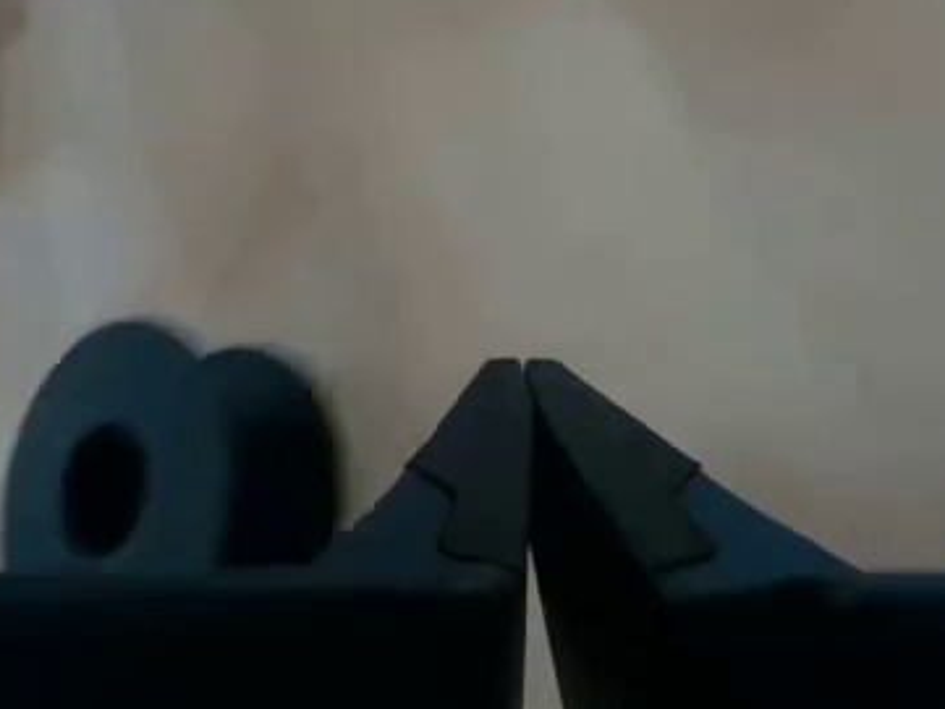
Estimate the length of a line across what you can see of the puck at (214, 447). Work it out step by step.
Actual size ~ 7.2 cm
Edges: (14, 447), (333, 447)
Apparent size = 333 - 14 = 319 px
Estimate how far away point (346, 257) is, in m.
0.194
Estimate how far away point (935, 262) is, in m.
0.130
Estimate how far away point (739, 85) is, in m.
0.154
